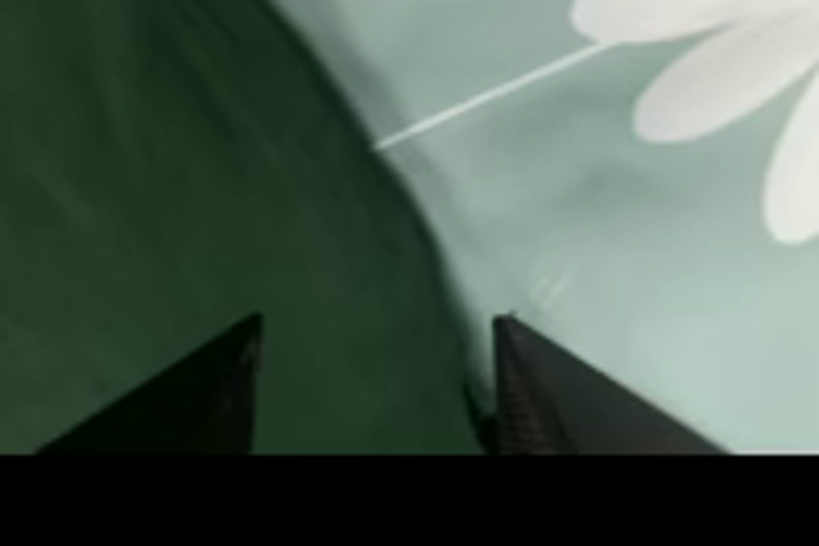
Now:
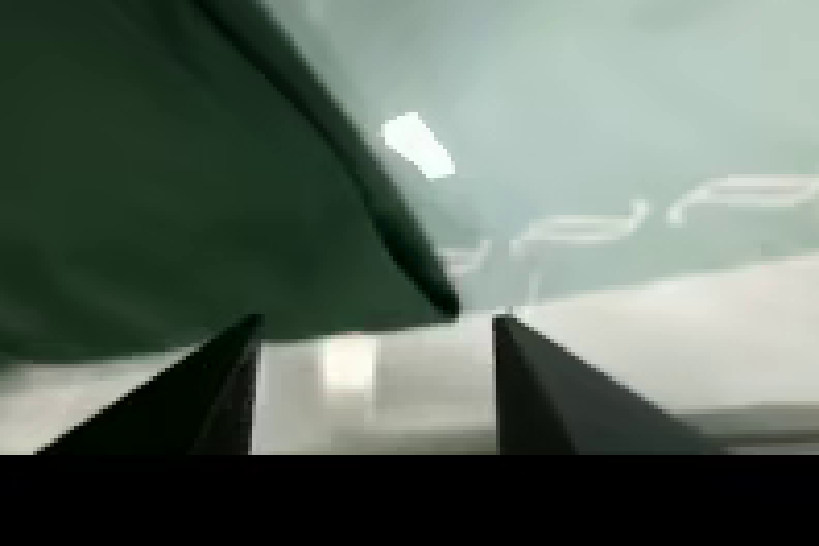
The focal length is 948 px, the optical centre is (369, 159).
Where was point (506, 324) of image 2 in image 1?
on the gripper
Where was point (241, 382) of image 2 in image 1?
on the gripper
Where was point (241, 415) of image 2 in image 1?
on the gripper
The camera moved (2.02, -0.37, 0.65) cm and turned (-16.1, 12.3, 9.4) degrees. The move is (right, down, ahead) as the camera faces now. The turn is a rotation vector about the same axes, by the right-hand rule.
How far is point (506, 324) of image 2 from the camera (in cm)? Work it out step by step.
In image 1: it moves with the camera, so can't triangulate
Depth by eye ≈ 19.0 cm
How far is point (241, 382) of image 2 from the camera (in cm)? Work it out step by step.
In image 1: it moves with the camera, so can't triangulate
Depth by eye ≈ 17.0 cm
